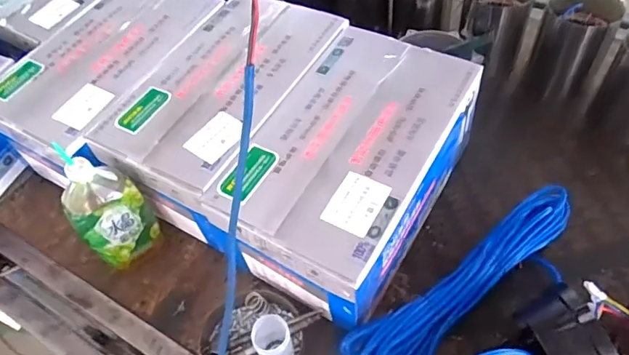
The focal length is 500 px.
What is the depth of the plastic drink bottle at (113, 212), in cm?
72.7
